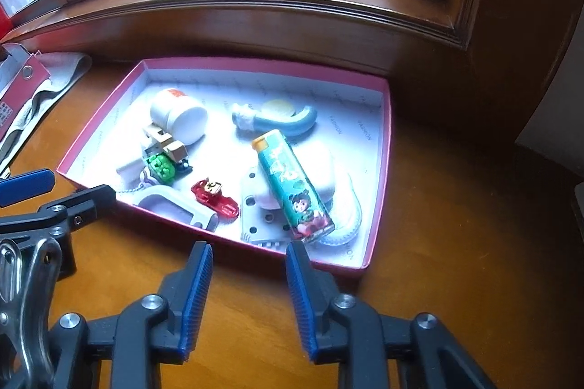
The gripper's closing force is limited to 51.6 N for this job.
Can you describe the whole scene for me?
A shallow white box with a pink rim sits on a brown wooden surface and holds a mix of small items, including a white jar, a teal patterned object and some little red and green toys. Dark gripper fingers with blue inner pads reach in from the bottom of the view, and another dark metal mechanism is at the left.
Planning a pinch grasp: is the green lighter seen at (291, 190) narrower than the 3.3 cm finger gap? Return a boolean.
true
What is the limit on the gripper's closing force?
51.6 N
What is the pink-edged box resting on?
A brown wooden surface
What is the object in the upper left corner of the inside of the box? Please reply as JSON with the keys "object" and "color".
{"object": "jar", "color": "white"}
